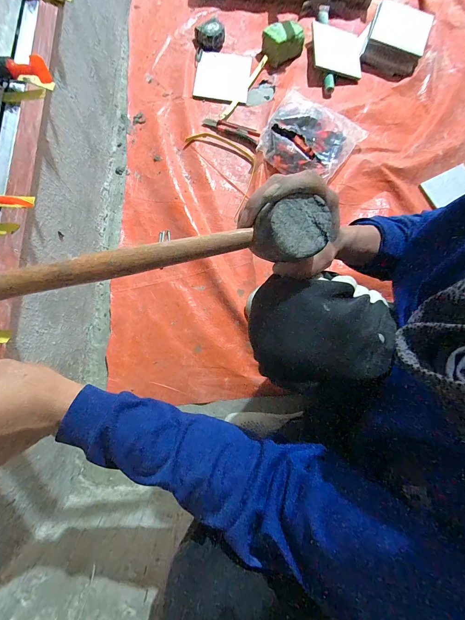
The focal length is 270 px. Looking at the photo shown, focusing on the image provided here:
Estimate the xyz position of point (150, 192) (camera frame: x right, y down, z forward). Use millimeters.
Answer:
(-220, -311, 689)

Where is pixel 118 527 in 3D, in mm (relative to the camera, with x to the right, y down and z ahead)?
(-193, 360, 459)

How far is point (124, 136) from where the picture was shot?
70.0cm

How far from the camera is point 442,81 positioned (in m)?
0.854

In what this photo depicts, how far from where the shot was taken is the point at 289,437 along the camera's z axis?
0.571 metres

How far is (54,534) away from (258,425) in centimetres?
39.1

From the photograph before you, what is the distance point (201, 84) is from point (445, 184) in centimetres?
73.7

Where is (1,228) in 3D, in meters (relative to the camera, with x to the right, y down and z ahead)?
(-0.237, -0.083, 0.256)

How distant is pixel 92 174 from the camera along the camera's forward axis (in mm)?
582

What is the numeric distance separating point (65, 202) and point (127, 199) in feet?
0.747

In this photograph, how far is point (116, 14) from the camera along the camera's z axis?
665 mm

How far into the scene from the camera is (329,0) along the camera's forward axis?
0.811 metres

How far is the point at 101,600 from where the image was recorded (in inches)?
12.94

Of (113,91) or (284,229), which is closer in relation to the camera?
(284,229)

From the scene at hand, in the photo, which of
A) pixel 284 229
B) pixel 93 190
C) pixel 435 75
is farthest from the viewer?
pixel 435 75

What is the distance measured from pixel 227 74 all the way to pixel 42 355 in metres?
0.882

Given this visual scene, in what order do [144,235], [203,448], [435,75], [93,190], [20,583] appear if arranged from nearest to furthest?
[203,448] → [20,583] → [93,190] → [144,235] → [435,75]

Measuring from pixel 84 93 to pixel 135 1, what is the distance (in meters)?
0.560

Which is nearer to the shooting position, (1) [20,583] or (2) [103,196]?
(1) [20,583]

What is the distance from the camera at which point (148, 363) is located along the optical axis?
62.8 centimetres

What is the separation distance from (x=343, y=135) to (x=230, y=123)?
30.5 centimetres

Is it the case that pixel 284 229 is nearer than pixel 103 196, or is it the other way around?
pixel 284 229

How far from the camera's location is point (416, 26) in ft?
2.784
